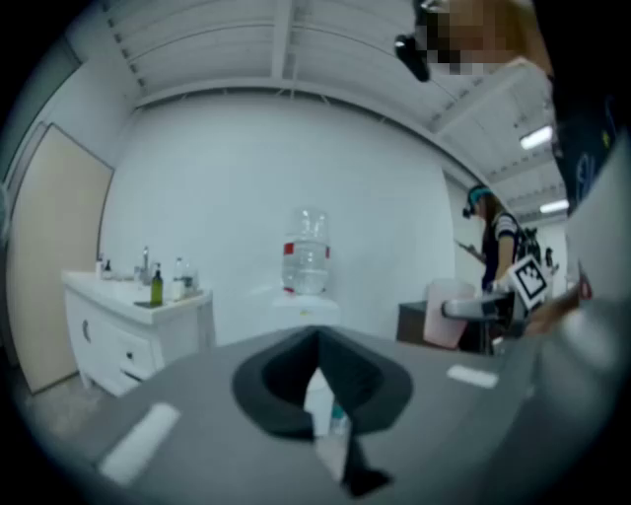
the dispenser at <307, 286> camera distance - 685 mm
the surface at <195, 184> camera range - 781 mm
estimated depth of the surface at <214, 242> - 792 mm
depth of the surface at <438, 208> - 1537 mm
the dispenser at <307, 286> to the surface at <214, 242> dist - 624 mm
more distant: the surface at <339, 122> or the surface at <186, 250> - The surface at <339, 122>
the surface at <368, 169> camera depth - 1226 mm
